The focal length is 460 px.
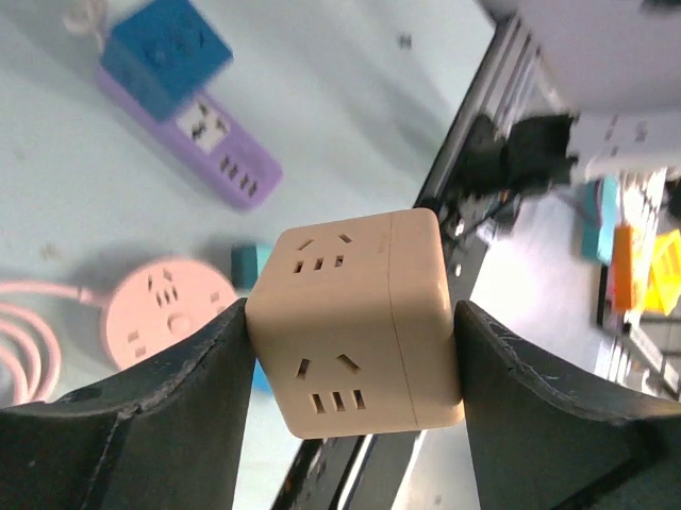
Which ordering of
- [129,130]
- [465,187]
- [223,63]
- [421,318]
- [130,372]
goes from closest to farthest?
[130,372] → [421,318] → [223,63] → [129,130] → [465,187]

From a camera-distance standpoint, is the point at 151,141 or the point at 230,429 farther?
the point at 151,141

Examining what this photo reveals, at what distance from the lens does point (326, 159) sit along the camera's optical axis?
0.48 metres

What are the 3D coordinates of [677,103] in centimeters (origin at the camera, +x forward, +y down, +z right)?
(71.9, -25.1, 55.7)

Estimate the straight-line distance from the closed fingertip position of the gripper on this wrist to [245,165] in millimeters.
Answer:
281

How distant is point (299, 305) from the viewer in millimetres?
125

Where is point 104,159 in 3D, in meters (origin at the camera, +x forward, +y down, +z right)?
(0.365, -0.074, -0.183)

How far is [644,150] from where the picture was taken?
44.1 cm

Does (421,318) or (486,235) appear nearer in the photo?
(421,318)

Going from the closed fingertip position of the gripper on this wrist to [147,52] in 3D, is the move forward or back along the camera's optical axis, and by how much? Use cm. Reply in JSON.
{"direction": "forward", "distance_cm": 15.2}

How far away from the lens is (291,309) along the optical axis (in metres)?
0.12

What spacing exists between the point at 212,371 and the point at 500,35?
75.5 centimetres

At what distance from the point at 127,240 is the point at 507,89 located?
1.897 feet

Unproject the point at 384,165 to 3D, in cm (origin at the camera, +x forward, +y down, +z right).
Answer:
(53.2, -10.5, 5.2)

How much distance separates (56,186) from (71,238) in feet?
0.13

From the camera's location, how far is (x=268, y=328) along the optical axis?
12.7 centimetres

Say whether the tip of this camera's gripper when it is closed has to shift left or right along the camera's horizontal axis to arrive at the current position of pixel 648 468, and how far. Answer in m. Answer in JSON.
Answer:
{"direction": "right", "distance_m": 0.028}

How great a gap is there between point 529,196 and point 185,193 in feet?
1.24

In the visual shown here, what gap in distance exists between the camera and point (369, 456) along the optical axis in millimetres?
477

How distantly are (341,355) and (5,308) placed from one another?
293 millimetres

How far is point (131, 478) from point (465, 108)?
2.115 feet

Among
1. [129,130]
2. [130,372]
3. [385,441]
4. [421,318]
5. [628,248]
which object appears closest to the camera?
[130,372]

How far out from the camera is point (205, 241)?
40.4 centimetres

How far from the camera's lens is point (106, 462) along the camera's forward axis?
5.9 cm

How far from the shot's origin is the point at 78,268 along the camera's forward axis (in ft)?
1.14

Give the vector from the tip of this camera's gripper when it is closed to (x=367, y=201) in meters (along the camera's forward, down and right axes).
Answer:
(0.363, -0.078, 0.025)

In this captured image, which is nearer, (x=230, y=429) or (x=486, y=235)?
(x=230, y=429)
